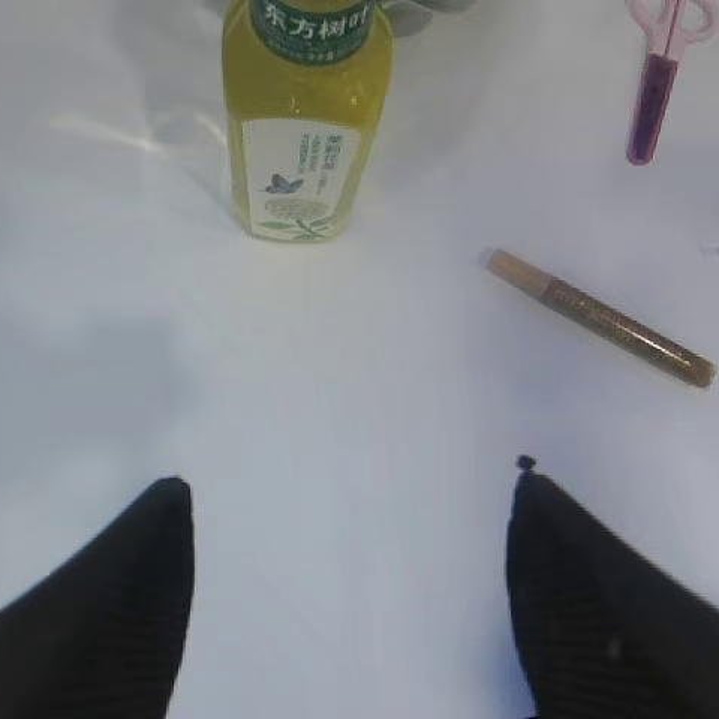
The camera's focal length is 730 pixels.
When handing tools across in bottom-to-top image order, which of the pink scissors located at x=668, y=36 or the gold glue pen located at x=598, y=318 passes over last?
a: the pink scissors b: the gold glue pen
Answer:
a
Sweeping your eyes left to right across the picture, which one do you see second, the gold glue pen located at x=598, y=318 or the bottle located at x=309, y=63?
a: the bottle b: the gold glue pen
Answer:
b
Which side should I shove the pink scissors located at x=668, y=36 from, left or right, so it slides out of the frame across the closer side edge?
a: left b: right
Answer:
a
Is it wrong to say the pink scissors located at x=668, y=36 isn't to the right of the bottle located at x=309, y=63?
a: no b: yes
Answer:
b
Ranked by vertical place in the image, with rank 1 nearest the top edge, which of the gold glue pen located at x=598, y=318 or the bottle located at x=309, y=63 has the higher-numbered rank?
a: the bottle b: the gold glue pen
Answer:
b
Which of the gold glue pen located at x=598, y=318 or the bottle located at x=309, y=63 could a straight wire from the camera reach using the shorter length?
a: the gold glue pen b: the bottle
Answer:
b
